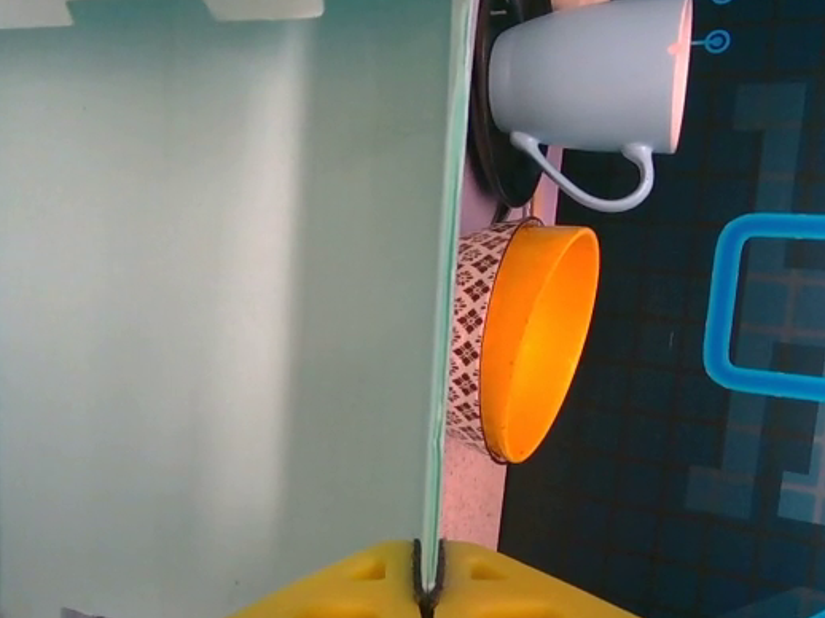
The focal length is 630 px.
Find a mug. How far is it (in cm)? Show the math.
Pixel: (593, 58)
Opposite edges: (590, 7), (590, 207)
Size in pixels = 207 − 7 = 200 px
Real size ≈ 10.7 cm
Depth = focal length × real size ÷ size in pixels = 630 × 10.7 ÷ 200 = 33.7 cm
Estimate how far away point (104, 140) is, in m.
0.128
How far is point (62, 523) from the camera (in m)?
0.150
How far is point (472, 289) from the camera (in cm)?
24.8
